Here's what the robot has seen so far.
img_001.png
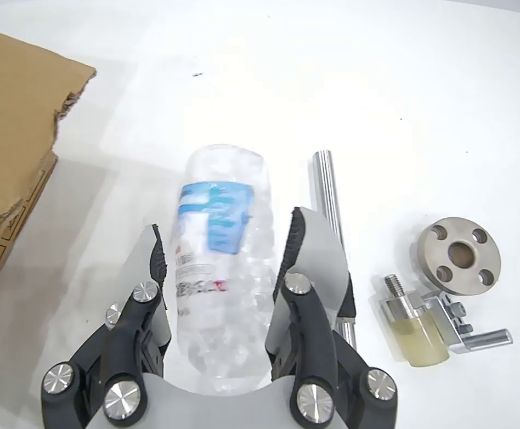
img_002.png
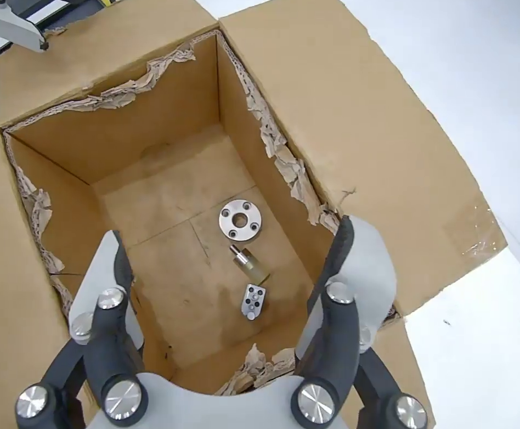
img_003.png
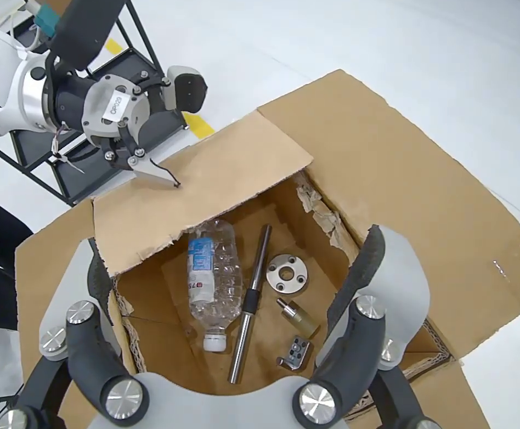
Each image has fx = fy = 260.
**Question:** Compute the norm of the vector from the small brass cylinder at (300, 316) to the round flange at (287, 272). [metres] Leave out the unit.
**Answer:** 0.061

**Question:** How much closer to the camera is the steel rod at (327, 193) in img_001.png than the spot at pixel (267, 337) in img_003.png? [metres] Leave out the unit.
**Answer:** 0.120

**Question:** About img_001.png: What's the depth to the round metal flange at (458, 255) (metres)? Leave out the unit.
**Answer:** 0.202

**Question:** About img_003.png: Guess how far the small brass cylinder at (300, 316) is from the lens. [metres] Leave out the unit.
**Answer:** 0.349

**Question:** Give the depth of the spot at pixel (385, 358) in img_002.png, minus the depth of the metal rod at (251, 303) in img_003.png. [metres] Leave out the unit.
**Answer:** -0.158

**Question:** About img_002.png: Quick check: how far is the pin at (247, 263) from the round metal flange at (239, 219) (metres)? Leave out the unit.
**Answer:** 0.060

